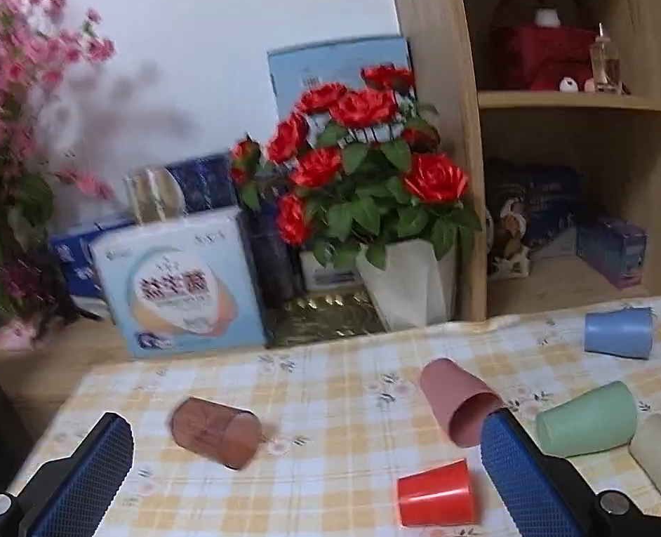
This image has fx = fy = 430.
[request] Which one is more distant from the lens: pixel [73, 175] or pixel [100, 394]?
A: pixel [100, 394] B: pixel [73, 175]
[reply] B
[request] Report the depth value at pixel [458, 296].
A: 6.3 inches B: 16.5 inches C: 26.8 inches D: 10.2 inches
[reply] C
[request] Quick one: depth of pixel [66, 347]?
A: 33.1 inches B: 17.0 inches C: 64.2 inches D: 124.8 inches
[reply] A
